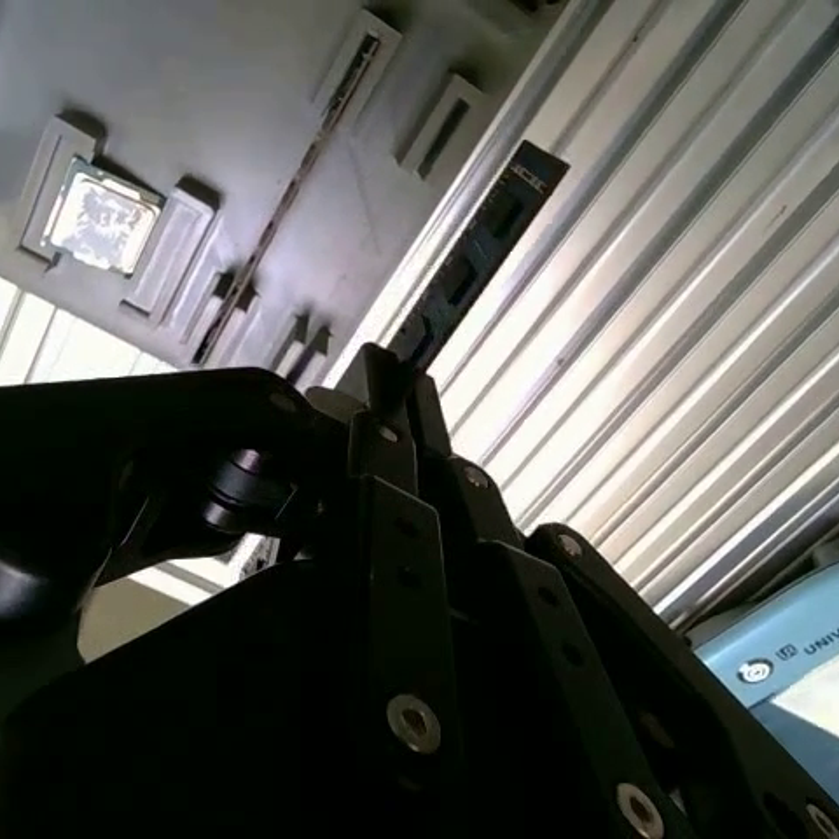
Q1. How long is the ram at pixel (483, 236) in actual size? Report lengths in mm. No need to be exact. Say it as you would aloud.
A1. Fifty-one millimetres.

